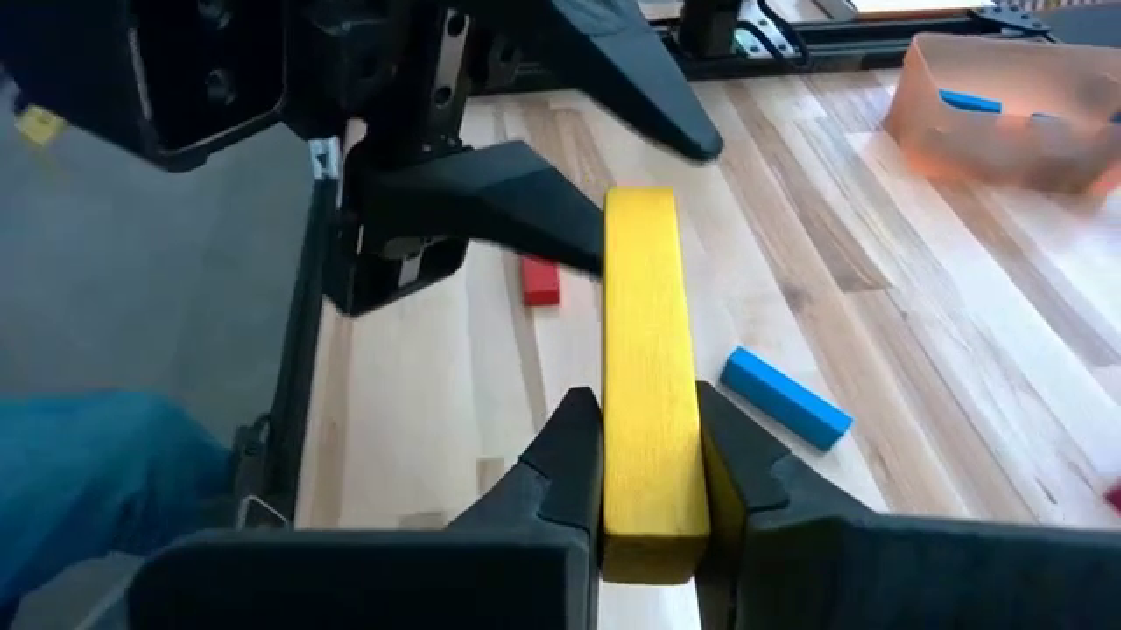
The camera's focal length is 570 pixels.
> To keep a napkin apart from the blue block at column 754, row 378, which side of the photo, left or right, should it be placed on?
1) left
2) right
1) left
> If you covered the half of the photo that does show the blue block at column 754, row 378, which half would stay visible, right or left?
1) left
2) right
1) left
